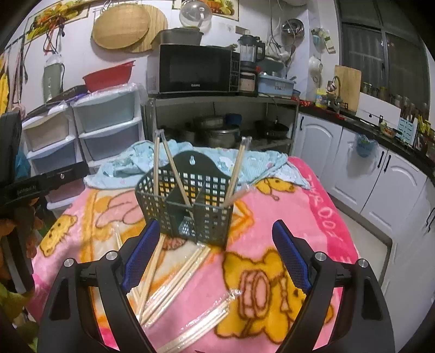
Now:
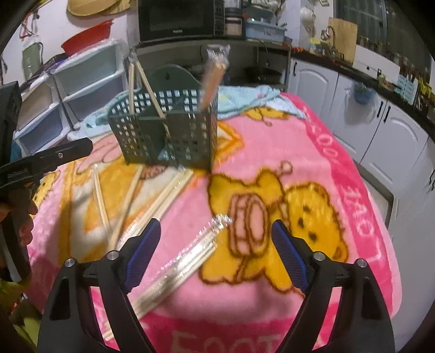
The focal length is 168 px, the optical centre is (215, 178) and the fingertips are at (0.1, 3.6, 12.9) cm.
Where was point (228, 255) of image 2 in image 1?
[237, 318]
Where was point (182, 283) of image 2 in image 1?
[201, 337]
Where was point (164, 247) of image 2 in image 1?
[186, 310]
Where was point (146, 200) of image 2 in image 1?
[169, 270]
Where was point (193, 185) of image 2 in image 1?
[210, 260]
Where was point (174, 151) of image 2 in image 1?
[194, 228]
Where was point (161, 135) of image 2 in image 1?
[184, 215]
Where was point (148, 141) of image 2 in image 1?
[172, 220]
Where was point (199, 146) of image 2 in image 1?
[217, 230]
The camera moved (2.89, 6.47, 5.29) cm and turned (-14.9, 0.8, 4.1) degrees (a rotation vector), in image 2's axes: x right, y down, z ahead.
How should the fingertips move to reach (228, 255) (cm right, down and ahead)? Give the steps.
In image 1: (237, 318)
Lens distortion: too large to triangulate
Depth by eye ≈ 18.3 cm
Right of the camera ≈ 1.5 cm
Down from the camera ≈ 9.2 cm
From the fingertips = (right, down, depth) - fingertips = (1.5, 9.2, 18.3) - (0.1, 3.6, 12.9) = (1.4, 5.6, 5.4) cm
Between the fingers? no
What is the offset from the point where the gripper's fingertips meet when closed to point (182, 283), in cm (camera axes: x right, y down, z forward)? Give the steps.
In image 1: (201, 337)
Lens distortion: too large to triangulate
Depth by eye ≈ 15.9 cm
Right of the camera ≈ -3.7 cm
Down from the camera ≈ 11.8 cm
From the fingertips = (right, down, depth) - fingertips = (-3.7, 11.8, 15.9) - (0.1, 3.6, 12.9) = (-3.8, 8.2, 3.0) cm
Between the fingers? no
